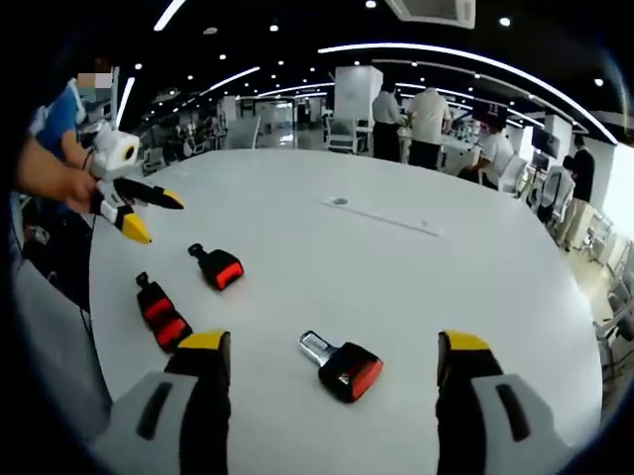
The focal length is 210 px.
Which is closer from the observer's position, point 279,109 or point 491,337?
point 491,337

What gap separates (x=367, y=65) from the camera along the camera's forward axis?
3353mm

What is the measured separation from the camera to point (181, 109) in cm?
429.0

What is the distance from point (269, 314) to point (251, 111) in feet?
21.777

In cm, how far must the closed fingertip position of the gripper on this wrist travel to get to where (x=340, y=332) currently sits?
10.9

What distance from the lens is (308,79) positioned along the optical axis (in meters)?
4.944

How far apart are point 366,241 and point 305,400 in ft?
0.922

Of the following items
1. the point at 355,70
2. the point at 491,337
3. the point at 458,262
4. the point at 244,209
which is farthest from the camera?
the point at 355,70

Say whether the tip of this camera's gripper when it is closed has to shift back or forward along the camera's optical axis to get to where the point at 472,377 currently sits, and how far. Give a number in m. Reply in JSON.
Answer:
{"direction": "back", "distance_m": 0.071}

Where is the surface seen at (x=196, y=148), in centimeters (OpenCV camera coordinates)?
(-360.8, -263.7, 467.2)

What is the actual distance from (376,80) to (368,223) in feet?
16.546

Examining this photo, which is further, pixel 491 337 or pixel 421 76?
pixel 421 76

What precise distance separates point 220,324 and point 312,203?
1.207ft

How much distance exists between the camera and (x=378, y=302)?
0.853ft

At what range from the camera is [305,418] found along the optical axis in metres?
0.141

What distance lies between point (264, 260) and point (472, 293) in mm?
339

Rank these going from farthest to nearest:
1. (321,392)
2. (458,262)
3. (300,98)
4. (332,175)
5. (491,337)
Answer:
(300,98)
(332,175)
(458,262)
(491,337)
(321,392)

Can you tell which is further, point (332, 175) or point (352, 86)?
point (352, 86)

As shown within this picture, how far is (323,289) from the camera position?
28.2 centimetres

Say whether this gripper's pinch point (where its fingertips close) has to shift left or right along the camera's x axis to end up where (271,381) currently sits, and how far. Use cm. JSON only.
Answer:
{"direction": "left", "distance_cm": 5.7}

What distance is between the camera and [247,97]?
5.013 m

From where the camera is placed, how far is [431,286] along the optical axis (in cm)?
27.9

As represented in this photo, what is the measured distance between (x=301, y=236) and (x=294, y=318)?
184 mm

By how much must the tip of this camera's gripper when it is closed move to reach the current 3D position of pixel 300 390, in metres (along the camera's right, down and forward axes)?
(-0.027, 0.083, 0.041)

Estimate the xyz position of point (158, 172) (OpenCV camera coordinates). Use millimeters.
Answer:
(-1243, -523, 1141)

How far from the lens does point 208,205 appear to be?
535 mm

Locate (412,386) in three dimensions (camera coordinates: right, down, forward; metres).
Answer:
(0.089, 0.147, 0.162)
